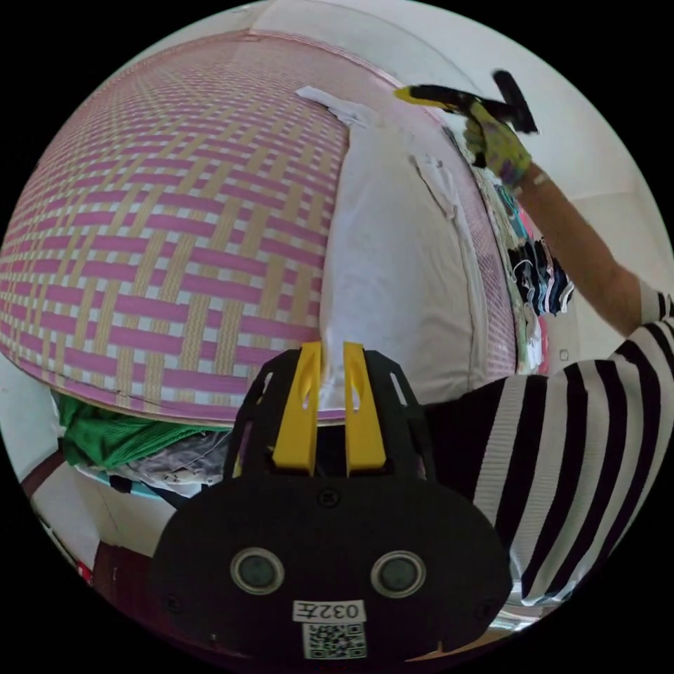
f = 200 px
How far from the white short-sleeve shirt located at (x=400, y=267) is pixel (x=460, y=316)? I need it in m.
about 0.232 m
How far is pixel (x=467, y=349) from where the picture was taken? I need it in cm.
about 44.8 cm
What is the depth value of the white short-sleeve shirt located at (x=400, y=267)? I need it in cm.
about 33.2 cm
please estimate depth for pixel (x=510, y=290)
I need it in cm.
about 85.2 cm
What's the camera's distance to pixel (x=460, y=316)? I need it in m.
about 0.440 m
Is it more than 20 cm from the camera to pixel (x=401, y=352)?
yes
